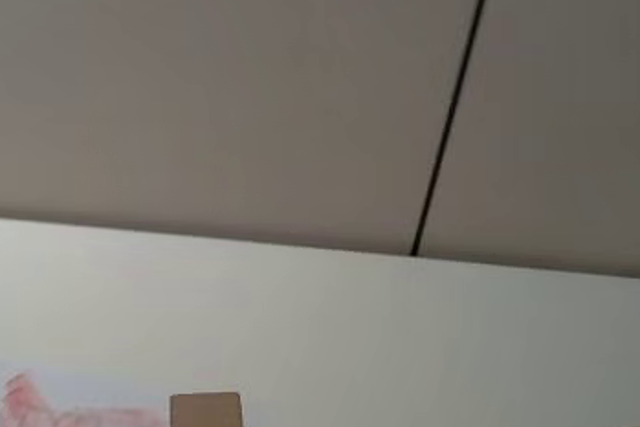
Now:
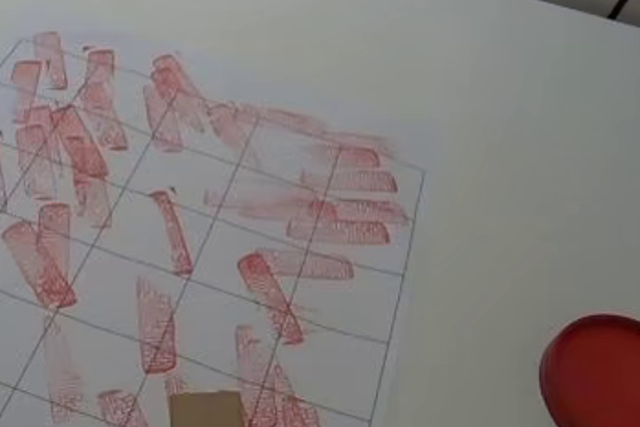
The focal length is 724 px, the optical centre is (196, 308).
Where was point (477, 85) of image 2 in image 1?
[294, 347]
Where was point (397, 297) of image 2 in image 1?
out of view
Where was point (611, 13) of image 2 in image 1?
[412, 249]
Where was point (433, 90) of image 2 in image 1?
[254, 361]
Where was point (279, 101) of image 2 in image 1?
[117, 400]
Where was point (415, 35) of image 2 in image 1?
[238, 309]
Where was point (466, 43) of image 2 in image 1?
[284, 307]
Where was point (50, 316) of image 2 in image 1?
out of view
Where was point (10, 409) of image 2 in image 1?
out of view
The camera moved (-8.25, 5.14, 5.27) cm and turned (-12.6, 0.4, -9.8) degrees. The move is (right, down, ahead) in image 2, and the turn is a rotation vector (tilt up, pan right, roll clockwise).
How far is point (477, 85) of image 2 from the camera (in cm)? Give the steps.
In image 1: (294, 347)
Lens distortion: small
With the camera's turn undone = (294, 347) rotated by (12.6, -0.4, 9.8) degrees = (295, 203)
Shift in x = 295 - 477 = -182 px
Pixels from centre = 295 - 196 = 99 px
Depth = (focal length * move right - pixels from centre * move ahead) / shift = (724 * (-8.25) - 99 * 5.27) / (-182) = (-5973 - 521.73) / (-182) = -6494.73 / (-182) = 35.7 cm
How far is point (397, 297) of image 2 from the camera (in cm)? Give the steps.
In image 1: out of view, so can't triangulate
Depth by eye ≈ 28.0 cm
